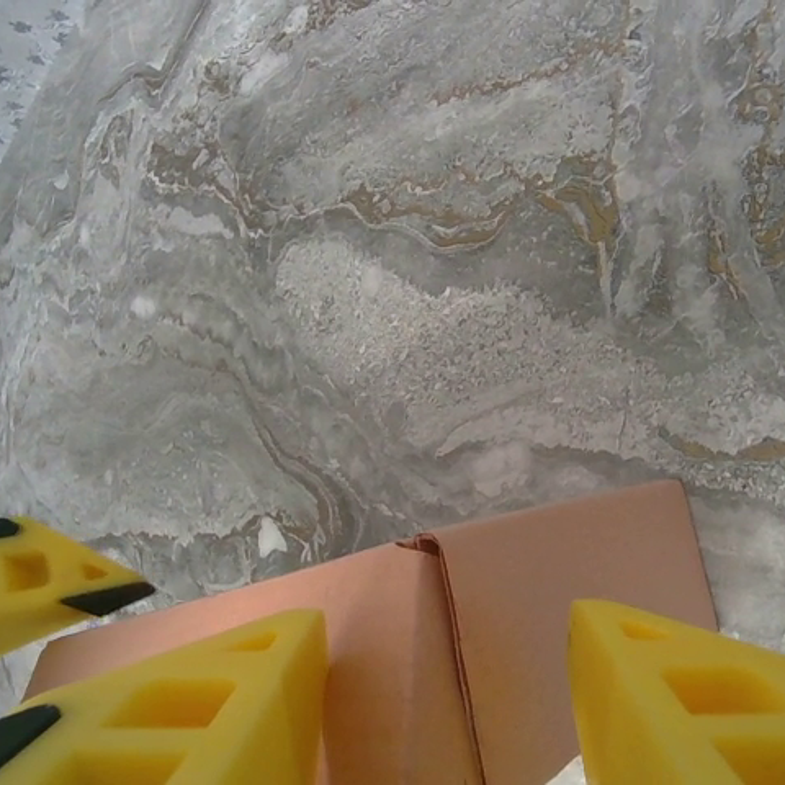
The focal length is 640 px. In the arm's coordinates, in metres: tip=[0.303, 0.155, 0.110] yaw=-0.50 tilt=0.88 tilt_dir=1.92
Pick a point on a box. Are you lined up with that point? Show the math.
Box: at (448, 690)
Spot straight below the gripper: (449, 635)
Offset right in the image ≈ 0.002 m
Offset up in the image ≈ -0.007 m
Image right, in the arm's axes = (cos(yaw), sin(yaw)) = (cos(-0.50), sin(-0.50)) = (0.878, -0.479)
Image up, in the arm's axes = (-sin(yaw), cos(yaw)) = (0.479, 0.878)
Move = offset right × image right + offset up × image up = 0.002 × (0.878, -0.479) + (-0.007) × (0.479, 0.878) = (-0.002, -0.007) m
Goal = tip + move = (0.303, 0.155) + (-0.002, -0.007) = (0.301, 0.148) m
Distance to move = √((-0.002)² + (-0.007)²) = 0.007 m
Lined up (within 0.02 m)? 0.007 < 0.02, so yes
